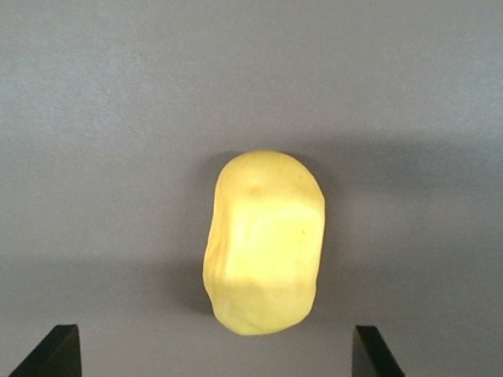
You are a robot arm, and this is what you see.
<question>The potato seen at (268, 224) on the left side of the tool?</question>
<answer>Nope.</answer>
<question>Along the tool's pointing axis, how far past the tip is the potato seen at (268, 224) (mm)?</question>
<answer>46 mm.</answer>
